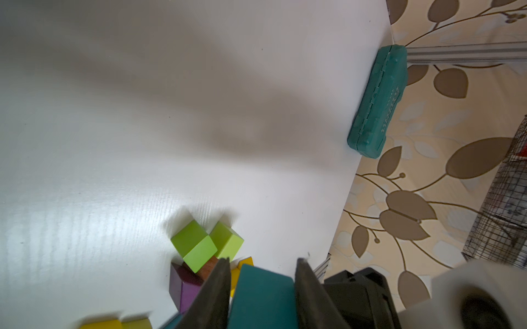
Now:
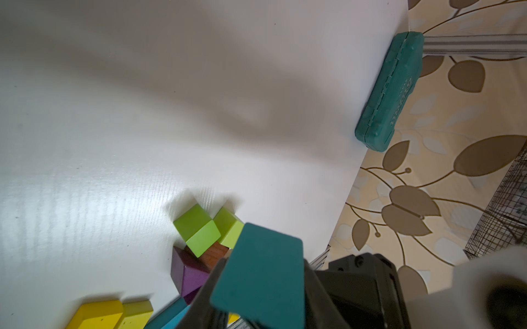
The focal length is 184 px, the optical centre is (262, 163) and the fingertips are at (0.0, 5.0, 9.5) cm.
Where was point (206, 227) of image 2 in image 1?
[202, 242]
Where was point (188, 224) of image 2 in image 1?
[185, 241]
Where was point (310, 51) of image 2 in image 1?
[297, 69]
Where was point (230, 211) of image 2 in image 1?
[226, 225]
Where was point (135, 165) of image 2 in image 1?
[133, 187]
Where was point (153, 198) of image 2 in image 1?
[150, 217]
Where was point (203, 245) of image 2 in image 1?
[200, 260]
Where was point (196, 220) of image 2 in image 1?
[193, 236]
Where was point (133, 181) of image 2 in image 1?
[131, 202]
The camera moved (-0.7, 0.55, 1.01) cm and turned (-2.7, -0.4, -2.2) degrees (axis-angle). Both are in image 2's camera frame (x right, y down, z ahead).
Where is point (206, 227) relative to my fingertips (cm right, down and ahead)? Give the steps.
Same point in image 1: (202, 242)
Lens distortion: small
Without the rotation = (202, 242) rotated by (2.7, 0.4, 2.2) degrees = (202, 229)
Disparity in x = 202 - 206 = -4 px, too small to triangulate
Depth ≈ 17.8 cm
Right of the camera ≈ -5.5 cm
Down from the camera ≈ 5.8 cm
From the fingertips = (right, down, depth) - fingertips = (-5.5, 5.8, 17.8) - (0.0, 5.0, 9.5) = (-5.5, 0.8, 8.3) cm
Between the fingers? no
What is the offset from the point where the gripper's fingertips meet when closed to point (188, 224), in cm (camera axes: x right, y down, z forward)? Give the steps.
Same point in image 1: (185, 241)
Lens distortion: small
Without the rotation = (185, 241) rotated by (2.7, 0.4, 2.2) degrees = (185, 228)
Disparity in y = 228 - 224 = 4 px, too small to triangulate
Depth ≈ 17.9 cm
Right of the camera ≈ -7.3 cm
Down from the camera ≈ 5.6 cm
From the fingertips = (right, down, depth) - fingertips = (-7.3, 5.6, 17.9) - (0.0, 5.0, 9.5) = (-7.3, 0.6, 8.4) cm
Between the fingers? no
